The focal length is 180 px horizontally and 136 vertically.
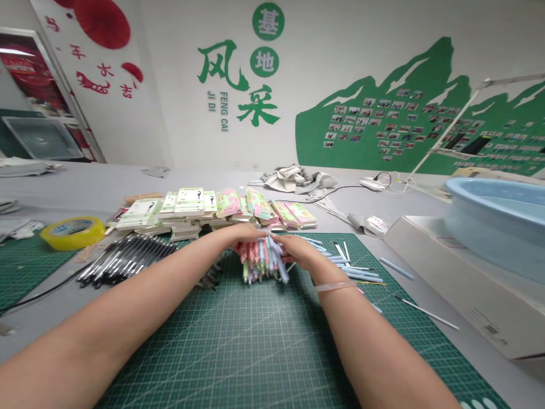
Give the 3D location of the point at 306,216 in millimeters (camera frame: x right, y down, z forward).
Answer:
(124, 57, 648)

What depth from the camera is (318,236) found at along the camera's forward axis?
1.867 ft

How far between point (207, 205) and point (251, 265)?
28.0cm

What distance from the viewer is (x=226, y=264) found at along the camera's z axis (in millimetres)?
423

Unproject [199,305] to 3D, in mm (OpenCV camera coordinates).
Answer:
(-137, 252, 327)

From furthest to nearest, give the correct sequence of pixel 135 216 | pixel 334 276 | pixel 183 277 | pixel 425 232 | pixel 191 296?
pixel 135 216, pixel 425 232, pixel 191 296, pixel 334 276, pixel 183 277

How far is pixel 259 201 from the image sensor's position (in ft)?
2.064

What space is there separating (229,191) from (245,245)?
32.0cm

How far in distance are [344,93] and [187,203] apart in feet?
10.056

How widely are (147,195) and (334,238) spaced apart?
728mm

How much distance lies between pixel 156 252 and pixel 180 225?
106mm

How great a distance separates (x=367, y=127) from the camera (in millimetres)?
2955

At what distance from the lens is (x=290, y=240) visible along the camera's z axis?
36.8 centimetres

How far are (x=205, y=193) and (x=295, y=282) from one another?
455mm

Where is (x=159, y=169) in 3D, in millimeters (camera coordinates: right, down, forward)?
(-685, -277, 1037)

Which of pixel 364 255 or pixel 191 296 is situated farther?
pixel 364 255

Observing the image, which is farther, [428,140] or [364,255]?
[428,140]

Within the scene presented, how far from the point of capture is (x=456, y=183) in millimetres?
436

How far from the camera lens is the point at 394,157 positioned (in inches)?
137.69

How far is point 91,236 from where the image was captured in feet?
1.466

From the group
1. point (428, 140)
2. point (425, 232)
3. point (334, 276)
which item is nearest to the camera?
point (334, 276)

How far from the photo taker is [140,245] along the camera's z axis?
41.7 centimetres

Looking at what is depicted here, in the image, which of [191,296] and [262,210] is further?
[262,210]
